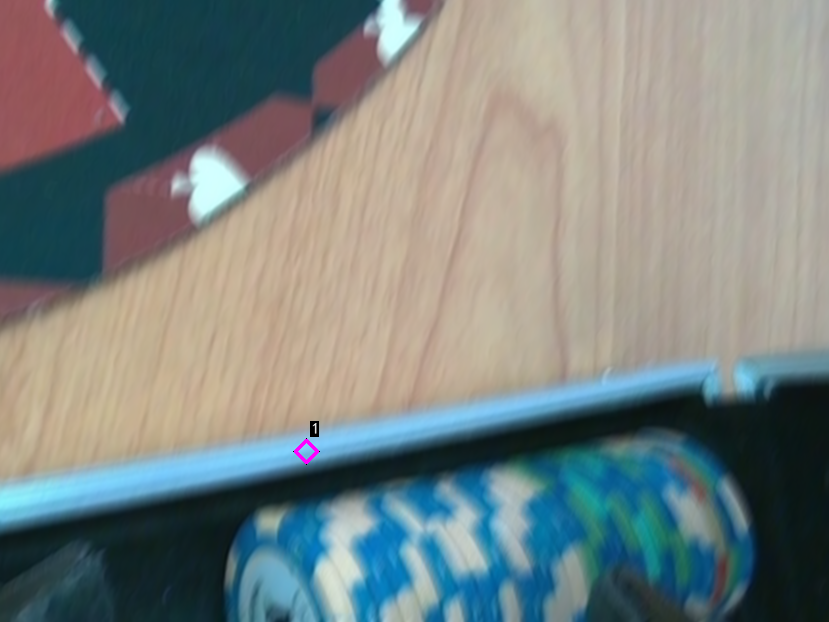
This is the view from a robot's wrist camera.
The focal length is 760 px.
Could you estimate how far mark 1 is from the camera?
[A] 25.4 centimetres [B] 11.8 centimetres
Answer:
[B]
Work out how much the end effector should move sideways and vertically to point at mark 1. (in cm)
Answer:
left 0.8 centimetres / up 0.2 centimetres
